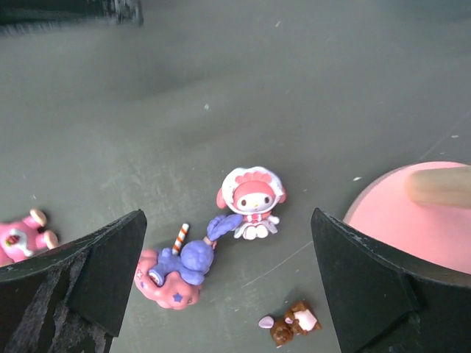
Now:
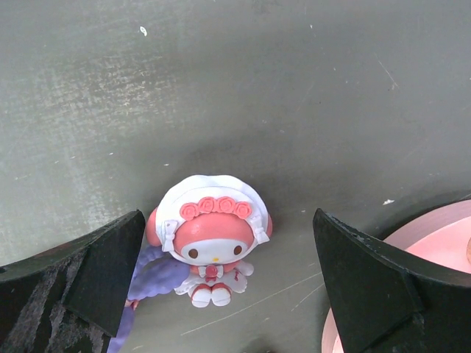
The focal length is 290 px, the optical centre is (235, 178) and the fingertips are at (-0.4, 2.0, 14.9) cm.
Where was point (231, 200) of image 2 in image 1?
[259, 172]
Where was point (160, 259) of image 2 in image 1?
[224, 218]
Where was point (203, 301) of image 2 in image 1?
[252, 235]
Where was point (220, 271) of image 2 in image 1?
[259, 217]
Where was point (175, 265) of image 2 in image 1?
[234, 216]
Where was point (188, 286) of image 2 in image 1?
[242, 228]
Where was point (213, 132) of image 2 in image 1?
[245, 150]
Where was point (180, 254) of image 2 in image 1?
[236, 207]
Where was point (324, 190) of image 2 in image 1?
[314, 175]
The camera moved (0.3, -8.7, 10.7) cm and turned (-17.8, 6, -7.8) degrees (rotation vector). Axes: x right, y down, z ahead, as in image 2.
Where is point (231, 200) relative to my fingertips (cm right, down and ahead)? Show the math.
Same point in image 1: (259, 172)
Lens distortion: small
Without the rotation = (259, 172) rotated by (17.8, -6, 7.8) degrees = (236, 80)
Parallax in y = 80 - 200 = -120 px
Pixels from centre = 80 - 178 = -98 px
Depth = (focal length * move down - pixels from centre * move ahead) / parallax = (290 * (-8.7) - (-98) * 10.7) / (-120) = (-2523 - (-1048.6)) / (-120) = -1474.4 / (-120) = 12.3 cm
Right of the camera = (x - centre x) * depth / focal length = (231 - 235) * 12.3 / 290 = -0.2 cm
Down from the camera = (y - centre y) * depth / focal length = (200 - 178) * 12.3 / 290 = 0.9 cm
From the fingertips = (right, down, depth) - fingertips = (-0.2, 0.9, 12.3) - (-0.4, 2.0, 14.9) = (0.2, -1.1, -2.6) cm
Between the fingers? no
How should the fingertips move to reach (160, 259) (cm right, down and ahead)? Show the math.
Same point in image 1: (224, 218)
Lens distortion: small
Without the rotation = (224, 218) rotated by (17.8, -6, 7.8) degrees = (194, 123)
Parallax in y = 123 - 259 = -136 px
Pixels from centre = 123 - 178 = -55 px
Depth = (focal length * move down - pixels from centre * move ahead) / parallax = (290 * (-8.7) - (-55) * 10.7) / (-136) = (-2523 - (-588.5)) / (-136) = -1934.5 / (-136) = 14.2 cm
Right of the camera = (x - centre x) * depth / focal length = (160 - 235) * 14.2 / 290 = -3.7 cm
Down from the camera = (y - centre y) * depth / focal length = (259 - 178) * 14.2 / 290 = 4.0 cm
From the fingertips = (right, down, depth) - fingertips = (-3.7, 4.0, 14.2) - (-0.4, 2.0, 14.9) = (-3.3, 2.0, -0.7) cm
Between the fingers? maybe
